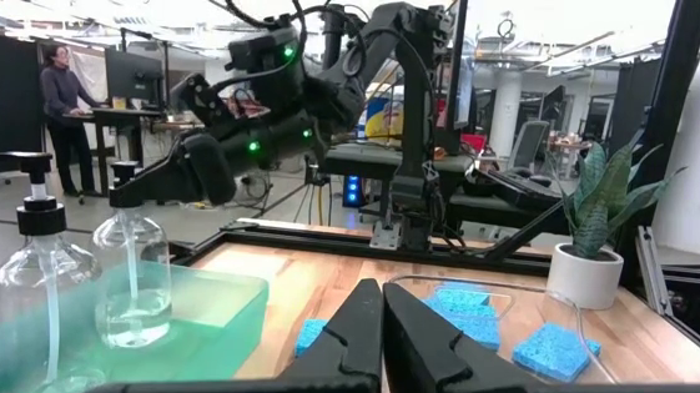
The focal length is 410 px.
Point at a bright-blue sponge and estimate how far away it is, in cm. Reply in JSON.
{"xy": [550, 353], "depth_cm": 48.1}
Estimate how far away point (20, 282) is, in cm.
31.8
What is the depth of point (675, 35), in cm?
56.6
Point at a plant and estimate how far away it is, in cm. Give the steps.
Pixel: (600, 206)
Opposite edges: (579, 160), (632, 213)
Size in pixels = √((632 - 579)² + (213 - 160)²) = 75 px
Real size ≈ 10.6 cm
Depth = focal length × real size / size in pixels = 410 × 10.6 / 75 = 57.9 cm
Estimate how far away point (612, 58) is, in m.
3.709
